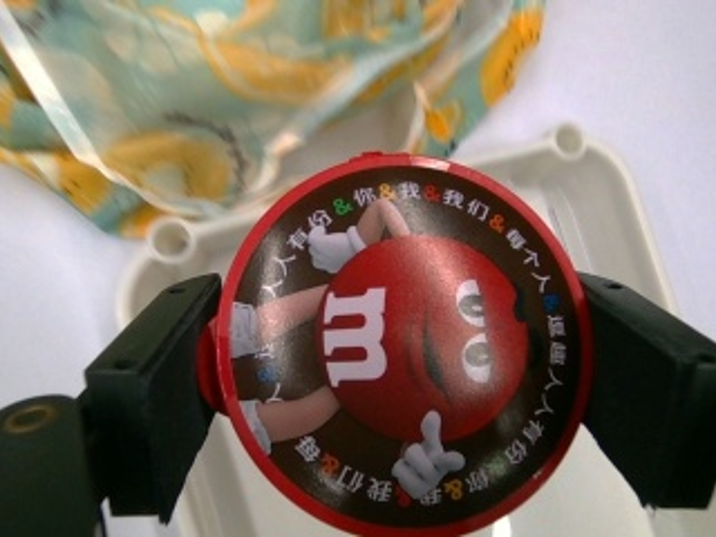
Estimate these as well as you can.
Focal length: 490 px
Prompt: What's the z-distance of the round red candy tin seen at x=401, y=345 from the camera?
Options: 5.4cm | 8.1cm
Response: 8.1cm

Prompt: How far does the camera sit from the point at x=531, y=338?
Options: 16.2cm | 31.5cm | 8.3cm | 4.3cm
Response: 8.3cm

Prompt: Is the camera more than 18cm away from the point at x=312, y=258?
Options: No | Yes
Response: No

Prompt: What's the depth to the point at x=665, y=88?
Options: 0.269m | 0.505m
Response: 0.269m

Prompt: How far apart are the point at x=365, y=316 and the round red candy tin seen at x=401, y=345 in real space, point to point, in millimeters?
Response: 8mm

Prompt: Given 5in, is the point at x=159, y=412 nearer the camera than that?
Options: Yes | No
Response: Yes

